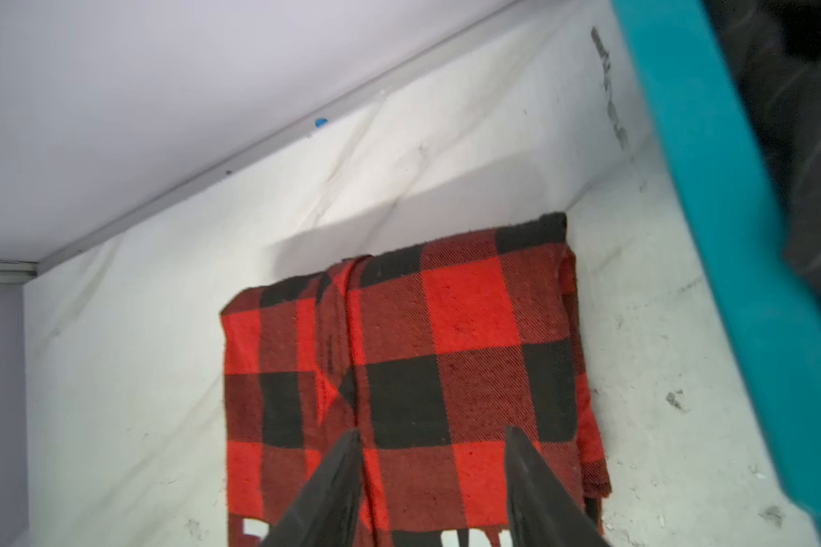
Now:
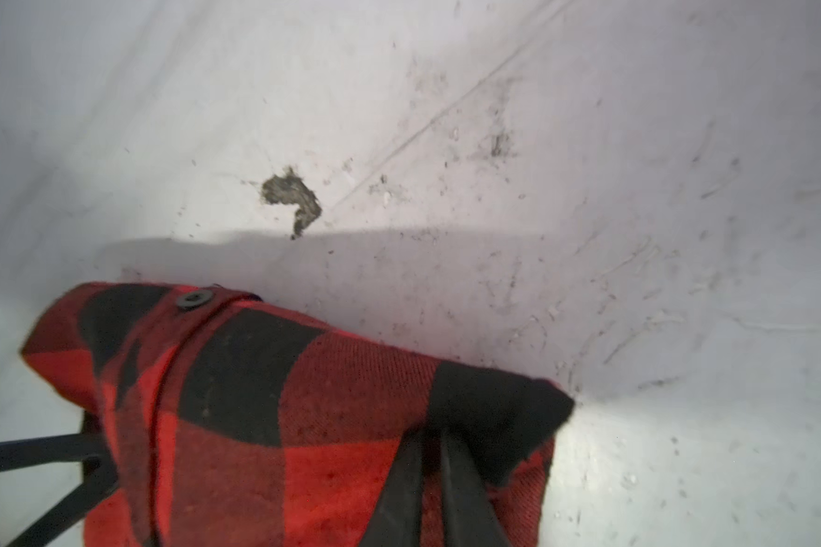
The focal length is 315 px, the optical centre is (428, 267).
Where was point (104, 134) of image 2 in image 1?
[181, 437]
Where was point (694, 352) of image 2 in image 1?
out of view
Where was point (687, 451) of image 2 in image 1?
out of view
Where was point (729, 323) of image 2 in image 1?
out of view
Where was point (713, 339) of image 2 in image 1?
out of view
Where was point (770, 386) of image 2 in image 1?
out of view
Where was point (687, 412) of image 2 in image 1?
out of view
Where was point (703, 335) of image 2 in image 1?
out of view
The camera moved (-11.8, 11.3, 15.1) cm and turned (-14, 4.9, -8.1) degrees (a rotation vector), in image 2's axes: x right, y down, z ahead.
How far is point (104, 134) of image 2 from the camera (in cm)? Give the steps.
Match in image 1: (181, 437)
Lens distortion: small, but non-square pixels can throw off triangulation
Depth by eye ≈ 17.1 cm
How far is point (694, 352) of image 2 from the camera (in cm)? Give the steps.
Match in image 1: out of view, so can't triangulate
Depth by eye ≈ 9.5 cm
